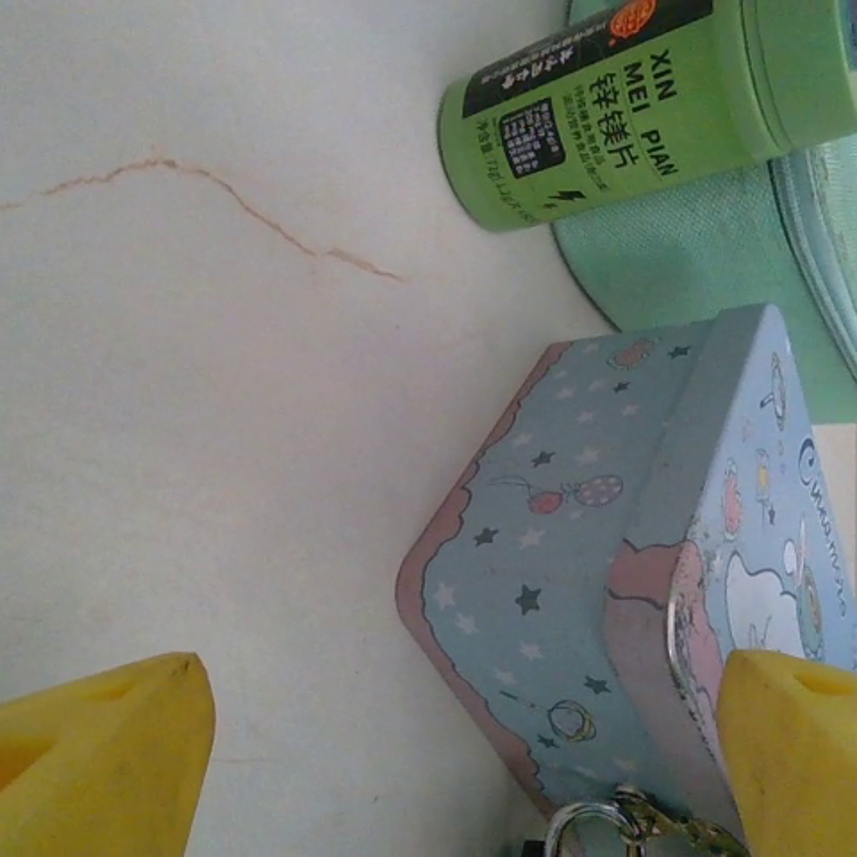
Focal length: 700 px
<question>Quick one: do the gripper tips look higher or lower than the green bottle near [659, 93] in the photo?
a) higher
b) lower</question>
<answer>b</answer>
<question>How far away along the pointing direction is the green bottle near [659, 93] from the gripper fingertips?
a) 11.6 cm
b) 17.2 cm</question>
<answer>a</answer>
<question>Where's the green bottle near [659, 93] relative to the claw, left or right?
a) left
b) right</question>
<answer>b</answer>
